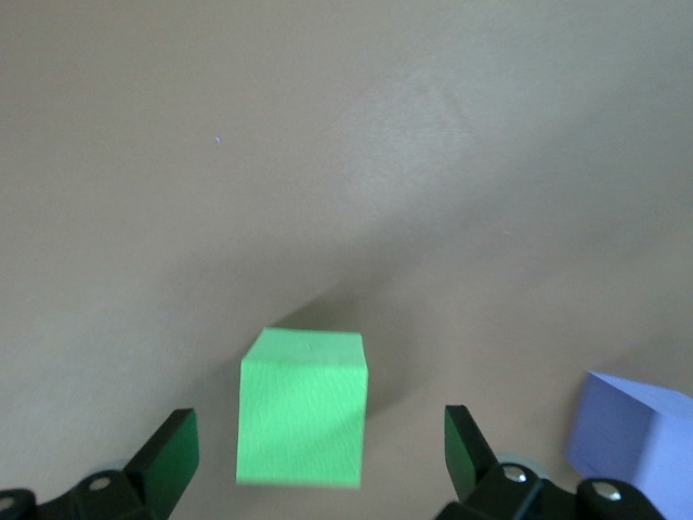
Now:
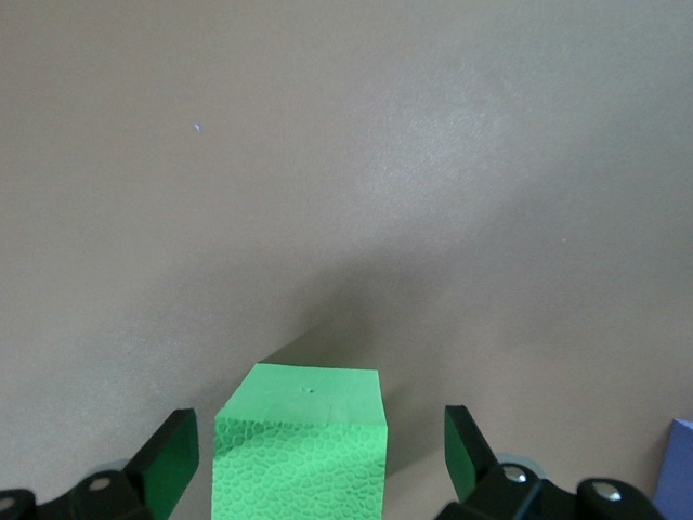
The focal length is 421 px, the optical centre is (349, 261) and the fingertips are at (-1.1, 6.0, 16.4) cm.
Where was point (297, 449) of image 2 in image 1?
[301, 388]
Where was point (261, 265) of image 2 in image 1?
[269, 252]
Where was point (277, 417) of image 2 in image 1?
[287, 363]
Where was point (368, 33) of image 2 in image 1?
[355, 65]
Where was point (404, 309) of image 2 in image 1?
[382, 286]
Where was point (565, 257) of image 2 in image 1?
[508, 246]
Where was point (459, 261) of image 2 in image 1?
[425, 248]
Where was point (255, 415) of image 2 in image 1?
[270, 362]
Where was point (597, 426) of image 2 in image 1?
[530, 377]
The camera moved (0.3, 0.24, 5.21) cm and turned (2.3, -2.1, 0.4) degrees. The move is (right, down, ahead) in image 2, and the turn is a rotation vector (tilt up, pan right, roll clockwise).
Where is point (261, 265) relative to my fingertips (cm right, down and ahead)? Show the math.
Match in image 1: (269, 252)
Lens distortion: small
With the camera's turn undone = (269, 252) rotated by (-2.3, 2.1, -0.4) degrees = (285, 269)
Shift in x = 285 - 261 = 24 px
Pixels from centre = 285 - 349 = -64 px
Depth = (focal length * move right - pixels from centre * move ahead) / shift = (421 * 0.3 - (-64) * 5.21) / 24 = (126.3 - (-333.44)) / 24 = 459.74 / 24 = 19.2 cm
Right of the camera = (x - centre x) * depth / focal length = (261 - 349) * 19.2 / 421 = -4.0 cm
Down from the camera = (y - centre y) * depth / focal length = (265 - 261) * 19.2 / 421 = 0.2 cm
Offset = (right, down, depth) - fingertips = (-4.0, 0.2, 19.2) - (-1.1, 6.0, 16.4) = (-2.9, -5.8, 2.8) cm
Between the fingers? no
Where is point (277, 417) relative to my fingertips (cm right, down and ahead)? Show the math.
Match in image 1: (287, 363)
Lens distortion: small
With the camera's turn undone = (287, 363) rotated by (-2.3, 2.1, -0.4) degrees = (303, 381)
Shift in y = 381 - 417 = -36 px
Pixels from centre = 381 - 261 = 120 px
Depth = (focal length * move down - pixels from centre * move ahead) / shift = (421 * 0.24 - 120 * 5.21) / (-36) = (101.04 - 625.2) / (-36) = -524.16 / (-36) = 14.6 cm
Right of the camera = (x - centre x) * depth / focal length = (277 - 349) * 14.6 / 421 = -2.5 cm
Down from the camera = (y - centre y) * depth / focal length = (417 - 261) * 14.6 / 421 = 5.4 cm
Offset = (right, down, depth) - fingertips = (-2.5, 5.4, 14.6) - (-1.1, 6.0, 16.4) = (-1.4, -0.6, -1.8) cm
Between the fingers? yes
